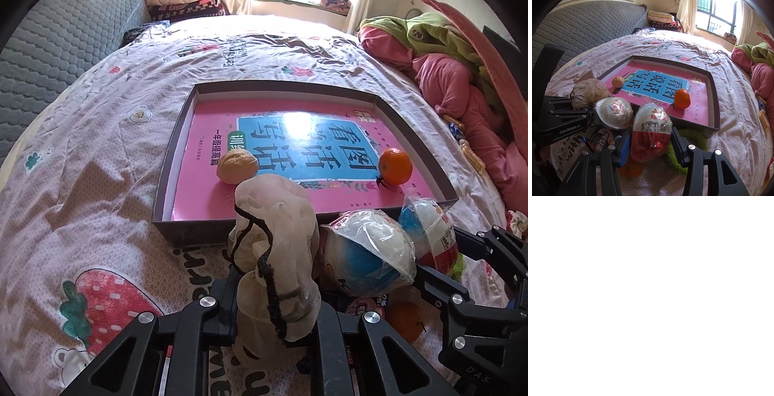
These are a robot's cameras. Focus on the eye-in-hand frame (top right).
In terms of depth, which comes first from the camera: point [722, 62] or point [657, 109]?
Point [657, 109].
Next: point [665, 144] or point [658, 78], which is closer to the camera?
Point [665, 144].
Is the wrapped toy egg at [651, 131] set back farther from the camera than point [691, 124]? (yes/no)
No.
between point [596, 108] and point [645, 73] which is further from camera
Point [645, 73].
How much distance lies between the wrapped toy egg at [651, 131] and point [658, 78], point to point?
19.6 centimetres.
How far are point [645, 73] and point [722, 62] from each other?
51.3 centimetres.
